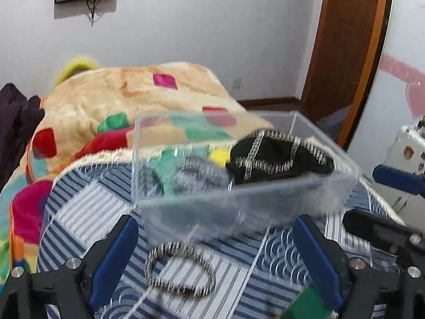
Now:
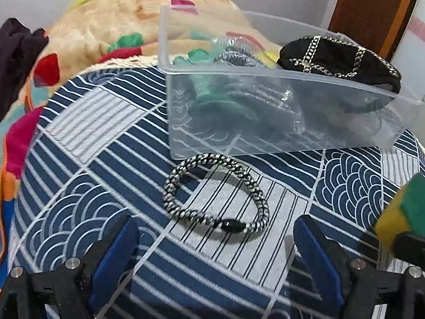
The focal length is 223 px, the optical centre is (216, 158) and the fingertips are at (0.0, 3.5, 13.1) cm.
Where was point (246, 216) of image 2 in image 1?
[199, 283]
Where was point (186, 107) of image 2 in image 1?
[156, 206]
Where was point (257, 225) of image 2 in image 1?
[206, 290]
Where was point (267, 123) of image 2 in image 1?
[219, 214]
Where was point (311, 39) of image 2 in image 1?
[255, 137]
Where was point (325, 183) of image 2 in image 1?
[265, 255]
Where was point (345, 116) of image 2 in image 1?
[287, 198]
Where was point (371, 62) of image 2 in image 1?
[303, 154]
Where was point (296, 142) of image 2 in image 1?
[244, 225]
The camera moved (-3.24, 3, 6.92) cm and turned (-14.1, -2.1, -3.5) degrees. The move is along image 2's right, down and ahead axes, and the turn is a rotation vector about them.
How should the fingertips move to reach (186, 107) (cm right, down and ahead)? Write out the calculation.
Match in image 1: (156, 206)
Lens distortion: too large to triangulate
Depth ~ 11.9 cm
Right of the camera = (x - centre x) * depth / focal length = (186 - 216) * 11.9 / 223 = -1.6 cm
Down from the camera = (y - centre y) * depth / focal length = (107 - 158) * 11.9 / 223 = -2.7 cm
From the fingertips = (right, down, depth) - fingertips = (-1.6, -2.7, 11.9) - (0.0, 3.5, 13.1) = (-1.6, -6.2, -1.2) cm
Between the fingers? no
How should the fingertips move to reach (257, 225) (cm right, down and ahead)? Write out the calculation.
Match in image 1: (206, 290)
Lens distortion: too large to triangulate
Depth ~ 11.9 cm
Right of the camera ~ 2.3 cm
Down from the camera ~ 3.7 cm
From the fingertips = (right, down, depth) - fingertips = (2.3, 3.7, 11.9) - (0.0, 3.5, 13.1) = (2.3, 0.2, -1.2) cm
Between the fingers? maybe
